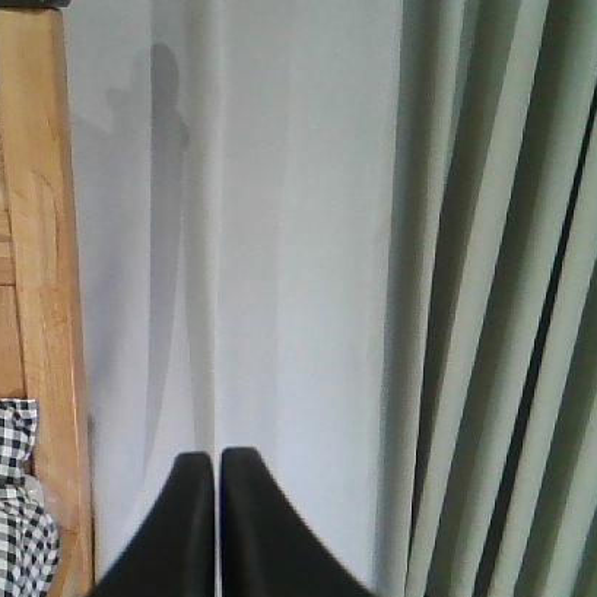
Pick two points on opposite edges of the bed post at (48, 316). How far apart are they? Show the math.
Physical span ≈ 6.9 cm
Edge pixels: (20, 318), (80, 314)
Span in pixels = √((80 - 20)² + (318 - 314)²) = 60 px
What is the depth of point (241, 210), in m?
0.879
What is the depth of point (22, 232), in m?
0.799
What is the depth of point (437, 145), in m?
0.945
